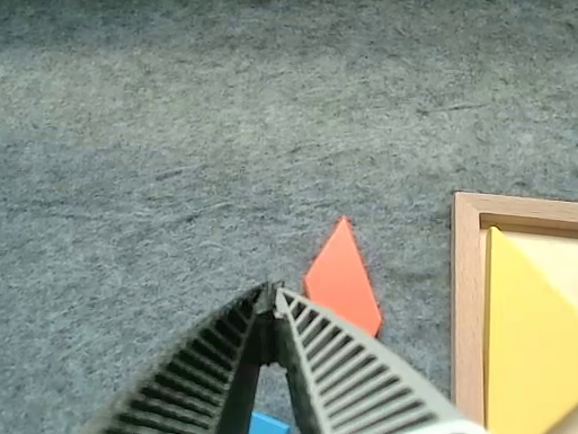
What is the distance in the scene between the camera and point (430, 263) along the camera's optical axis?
0.212 meters

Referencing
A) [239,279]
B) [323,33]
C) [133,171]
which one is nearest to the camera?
[239,279]

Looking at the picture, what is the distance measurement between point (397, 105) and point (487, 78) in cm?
4.9

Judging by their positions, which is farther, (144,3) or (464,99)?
(144,3)

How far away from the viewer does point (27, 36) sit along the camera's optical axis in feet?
0.944

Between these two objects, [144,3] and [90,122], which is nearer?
[90,122]

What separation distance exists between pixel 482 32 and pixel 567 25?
4.5 centimetres

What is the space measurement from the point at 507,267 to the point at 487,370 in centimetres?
4.2

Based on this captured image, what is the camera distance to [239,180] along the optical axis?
0.775ft

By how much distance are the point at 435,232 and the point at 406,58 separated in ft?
0.333

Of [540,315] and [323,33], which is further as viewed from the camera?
[323,33]

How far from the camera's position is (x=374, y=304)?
19.5 centimetres

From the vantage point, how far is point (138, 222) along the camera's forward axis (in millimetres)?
229

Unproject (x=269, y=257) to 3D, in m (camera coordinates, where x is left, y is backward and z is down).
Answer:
(0.008, -0.217, 0.017)

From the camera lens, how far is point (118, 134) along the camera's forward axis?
0.828 ft

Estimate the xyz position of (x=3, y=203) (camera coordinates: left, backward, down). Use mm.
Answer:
(131, -238, -6)

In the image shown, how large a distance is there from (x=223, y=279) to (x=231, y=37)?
139mm

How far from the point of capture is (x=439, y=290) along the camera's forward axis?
8.13 inches

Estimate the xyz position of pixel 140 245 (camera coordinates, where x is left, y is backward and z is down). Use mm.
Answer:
(65, -224, 12)

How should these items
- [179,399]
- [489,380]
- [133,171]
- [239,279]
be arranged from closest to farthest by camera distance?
[179,399] < [489,380] < [239,279] < [133,171]

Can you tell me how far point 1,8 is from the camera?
0.300 metres

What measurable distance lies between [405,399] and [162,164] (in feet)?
0.606

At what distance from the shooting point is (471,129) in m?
0.242
